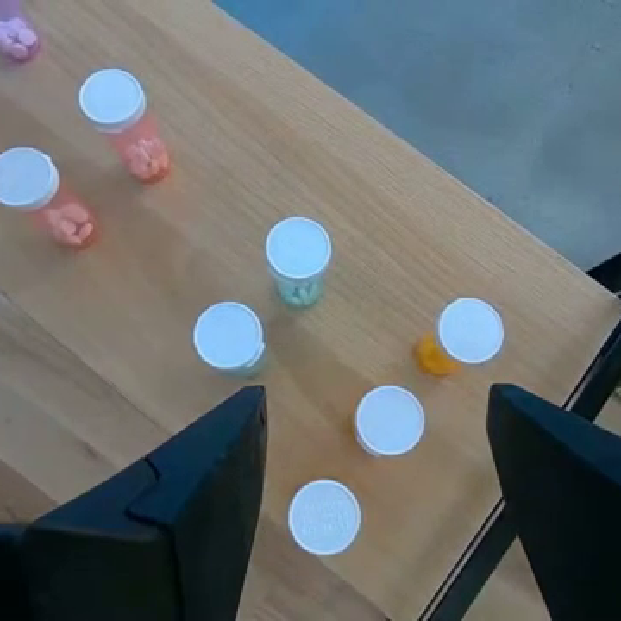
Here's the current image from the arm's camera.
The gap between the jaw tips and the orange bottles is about 4.2 inches.
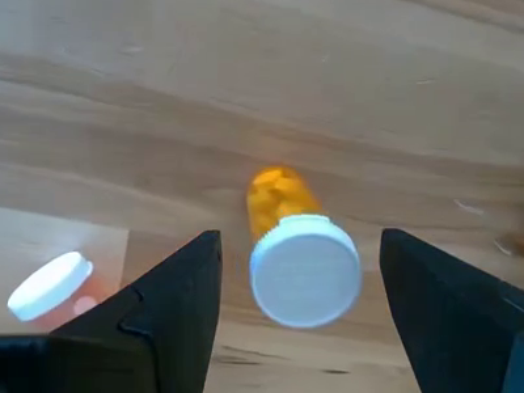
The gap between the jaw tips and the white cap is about 0.6 inches.
